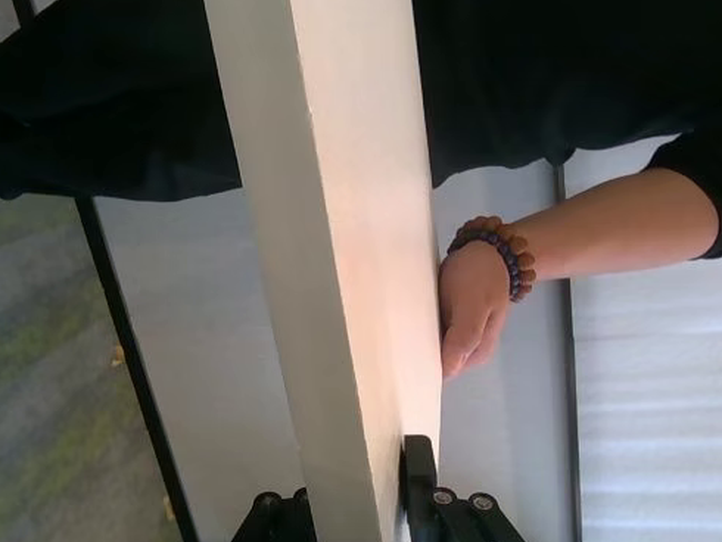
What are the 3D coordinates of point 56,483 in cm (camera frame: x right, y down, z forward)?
(-54.2, 37.9, 98.6)

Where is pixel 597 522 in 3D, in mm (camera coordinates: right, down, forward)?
(522, 555, 1273)

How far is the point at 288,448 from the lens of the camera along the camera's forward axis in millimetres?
1256

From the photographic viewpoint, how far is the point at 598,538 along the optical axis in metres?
1.284

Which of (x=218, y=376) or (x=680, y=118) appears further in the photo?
(x=218, y=376)

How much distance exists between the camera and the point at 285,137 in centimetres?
10.5

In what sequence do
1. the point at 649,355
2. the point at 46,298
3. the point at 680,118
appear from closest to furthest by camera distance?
the point at 680,118, the point at 46,298, the point at 649,355

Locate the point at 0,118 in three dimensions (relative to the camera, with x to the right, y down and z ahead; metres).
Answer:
(-0.516, -0.219, 0.811)

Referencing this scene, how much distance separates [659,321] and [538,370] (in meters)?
0.242

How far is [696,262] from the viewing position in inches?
43.29

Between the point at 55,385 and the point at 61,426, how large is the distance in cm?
7.7

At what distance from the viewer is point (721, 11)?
1.723 feet

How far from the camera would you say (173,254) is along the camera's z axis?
1150 millimetres

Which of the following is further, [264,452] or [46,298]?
[264,452]

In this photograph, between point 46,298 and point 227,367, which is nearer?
point 46,298

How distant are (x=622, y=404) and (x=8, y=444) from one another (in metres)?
1.141

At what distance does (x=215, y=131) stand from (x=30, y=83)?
25.5 cm

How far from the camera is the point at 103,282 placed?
1.161 m

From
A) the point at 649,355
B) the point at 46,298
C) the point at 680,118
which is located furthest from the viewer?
the point at 649,355

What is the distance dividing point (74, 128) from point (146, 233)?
15.66 inches

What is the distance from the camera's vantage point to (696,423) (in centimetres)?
118.4

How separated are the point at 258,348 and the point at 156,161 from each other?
1.794 ft

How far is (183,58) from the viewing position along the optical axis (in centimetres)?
67.6
